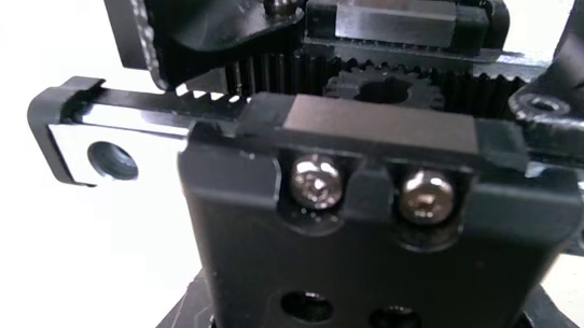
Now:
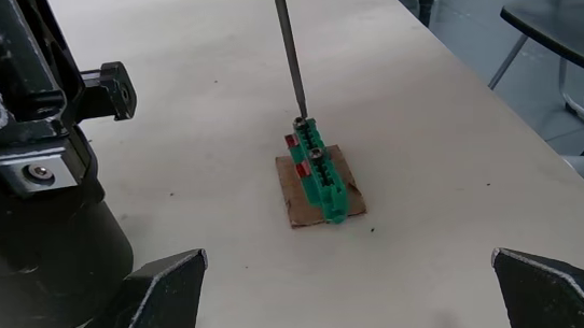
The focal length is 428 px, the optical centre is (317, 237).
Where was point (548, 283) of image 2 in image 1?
on the gripper
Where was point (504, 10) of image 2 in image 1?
out of view
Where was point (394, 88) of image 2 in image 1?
out of view
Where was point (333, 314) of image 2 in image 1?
out of view
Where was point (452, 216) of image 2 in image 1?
out of view
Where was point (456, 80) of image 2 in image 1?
out of view
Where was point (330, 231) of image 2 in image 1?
out of view
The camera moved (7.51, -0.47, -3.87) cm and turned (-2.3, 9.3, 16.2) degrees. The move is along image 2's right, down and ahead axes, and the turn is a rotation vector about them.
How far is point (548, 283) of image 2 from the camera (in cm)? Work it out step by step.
Same point in image 1: it moves with the camera, so can't triangulate
Estimated depth ≈ 7.7 cm
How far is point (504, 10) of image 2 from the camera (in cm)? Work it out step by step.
Same point in image 1: out of view, so can't triangulate
Estimated depth ≈ 95.8 cm
